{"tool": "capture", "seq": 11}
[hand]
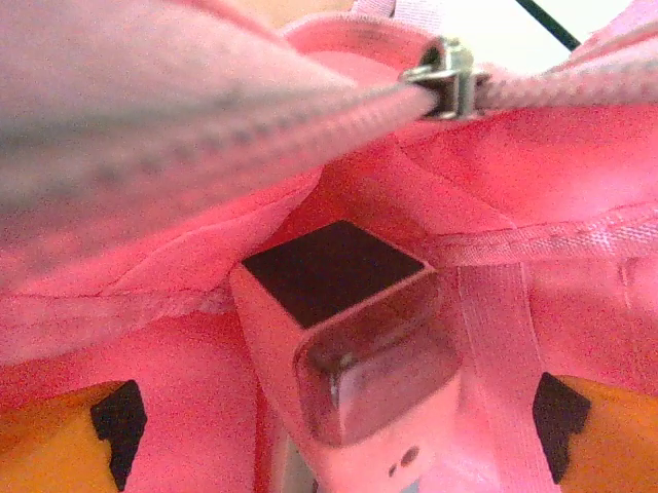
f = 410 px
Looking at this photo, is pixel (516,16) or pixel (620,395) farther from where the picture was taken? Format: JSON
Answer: {"value": "pixel (516,16)"}
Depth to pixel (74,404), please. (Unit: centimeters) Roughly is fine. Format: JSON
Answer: {"value_cm": 8}
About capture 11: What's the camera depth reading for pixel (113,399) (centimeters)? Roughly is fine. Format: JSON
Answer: {"value_cm": 8}
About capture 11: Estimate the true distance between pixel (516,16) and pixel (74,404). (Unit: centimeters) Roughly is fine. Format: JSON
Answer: {"value_cm": 21}
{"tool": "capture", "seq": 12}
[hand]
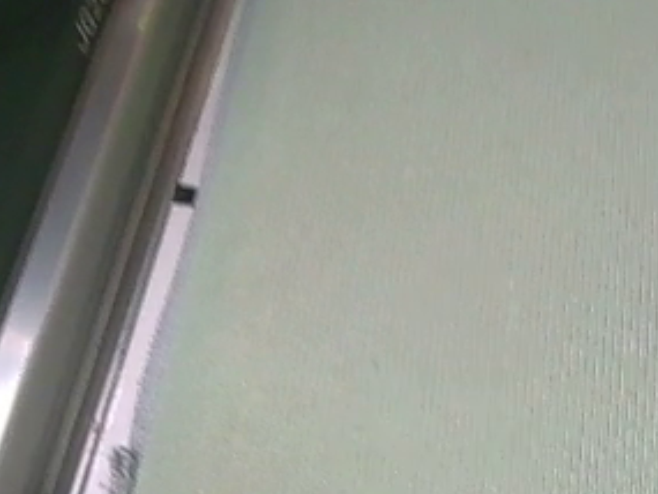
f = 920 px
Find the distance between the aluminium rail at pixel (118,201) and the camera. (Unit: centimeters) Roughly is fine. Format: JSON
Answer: {"value_cm": 17}
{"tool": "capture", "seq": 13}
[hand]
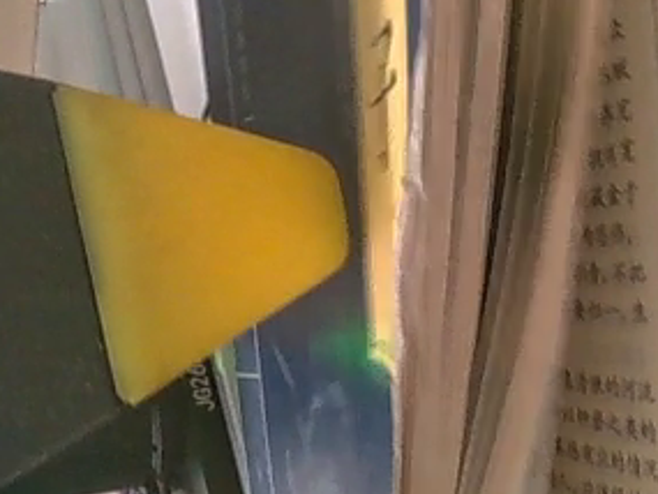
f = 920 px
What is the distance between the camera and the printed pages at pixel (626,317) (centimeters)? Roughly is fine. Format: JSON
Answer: {"value_cm": 11}
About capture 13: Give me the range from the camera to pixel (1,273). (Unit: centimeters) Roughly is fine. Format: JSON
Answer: {"value_cm": 10}
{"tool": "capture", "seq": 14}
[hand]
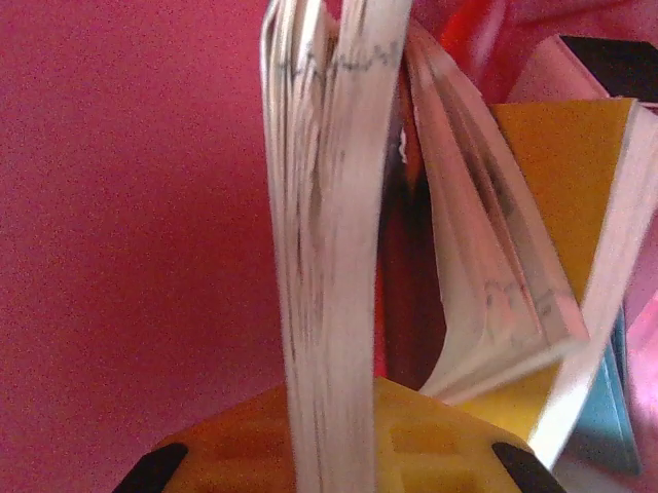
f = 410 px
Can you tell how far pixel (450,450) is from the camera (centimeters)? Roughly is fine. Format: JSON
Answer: {"value_cm": 6}
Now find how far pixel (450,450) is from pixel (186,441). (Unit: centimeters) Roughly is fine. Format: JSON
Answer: {"value_cm": 4}
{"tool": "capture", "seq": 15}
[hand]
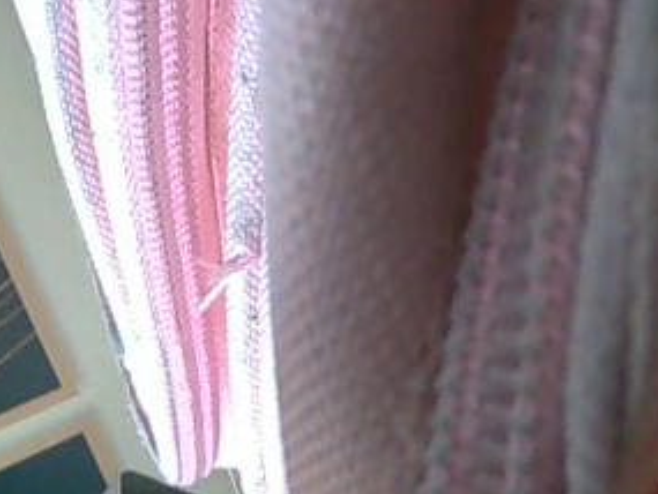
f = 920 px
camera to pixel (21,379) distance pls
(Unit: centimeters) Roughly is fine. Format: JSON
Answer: {"value_cm": 79}
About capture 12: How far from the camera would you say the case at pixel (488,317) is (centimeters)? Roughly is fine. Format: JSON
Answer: {"value_cm": 10}
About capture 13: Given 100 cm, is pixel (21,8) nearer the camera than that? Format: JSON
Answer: {"value": true}
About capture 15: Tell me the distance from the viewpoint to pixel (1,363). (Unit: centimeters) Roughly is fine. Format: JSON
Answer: {"value_cm": 78}
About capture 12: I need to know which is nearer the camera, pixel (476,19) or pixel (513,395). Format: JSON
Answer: {"value": "pixel (513,395)"}
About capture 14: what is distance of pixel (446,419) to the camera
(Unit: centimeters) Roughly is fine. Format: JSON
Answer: {"value_cm": 7}
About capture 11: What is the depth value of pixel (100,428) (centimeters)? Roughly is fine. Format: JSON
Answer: {"value_cm": 8}
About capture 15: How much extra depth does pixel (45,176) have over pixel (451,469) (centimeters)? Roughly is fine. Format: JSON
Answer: {"value_cm": 77}
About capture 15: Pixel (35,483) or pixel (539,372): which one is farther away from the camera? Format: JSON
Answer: {"value": "pixel (35,483)"}
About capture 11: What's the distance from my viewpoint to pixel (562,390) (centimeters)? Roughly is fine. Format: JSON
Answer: {"value_cm": 8}
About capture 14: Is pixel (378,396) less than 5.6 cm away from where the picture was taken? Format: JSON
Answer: {"value": false}
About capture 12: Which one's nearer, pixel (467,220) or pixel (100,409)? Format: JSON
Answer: {"value": "pixel (467,220)"}
